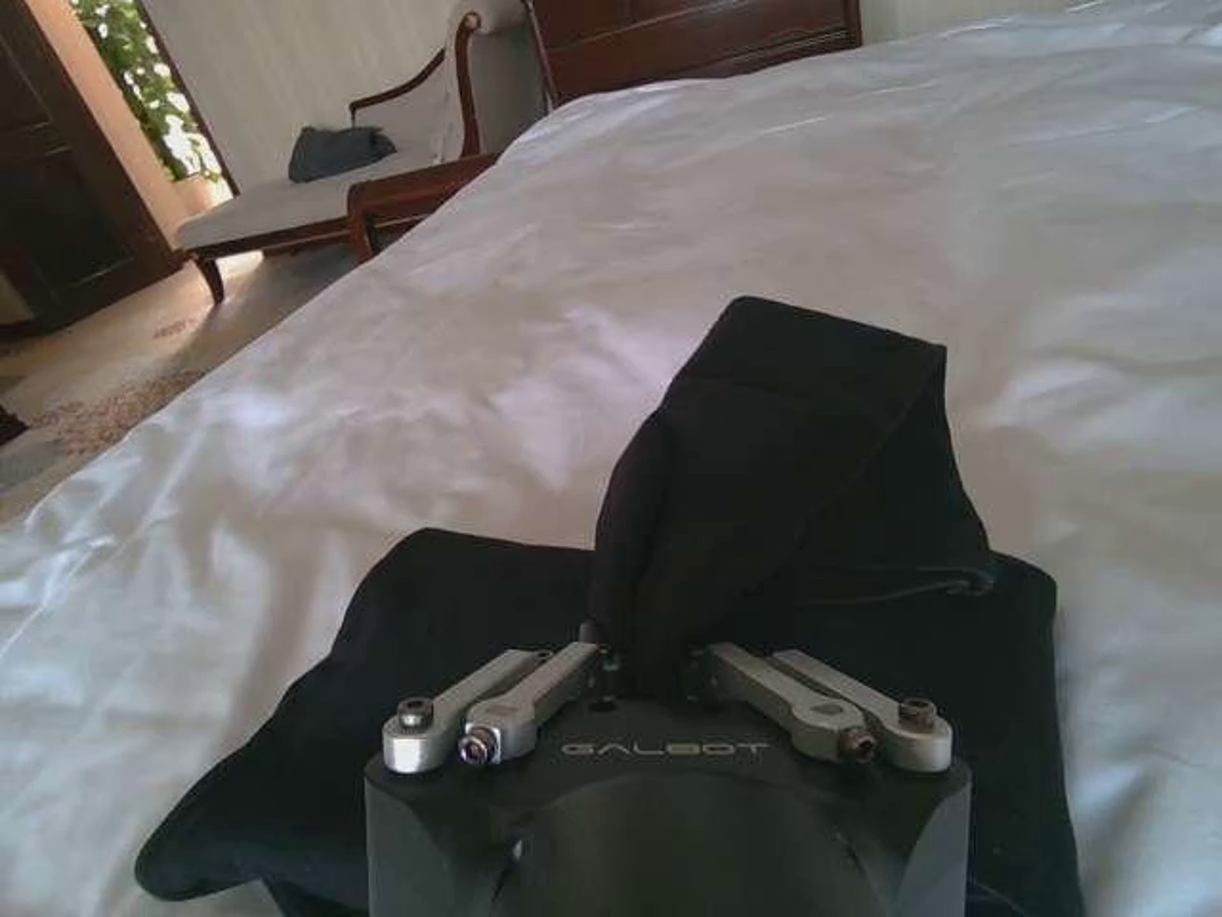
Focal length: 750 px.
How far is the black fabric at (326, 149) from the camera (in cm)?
352.3
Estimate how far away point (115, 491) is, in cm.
53.6
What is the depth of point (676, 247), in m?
0.638
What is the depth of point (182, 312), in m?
3.623
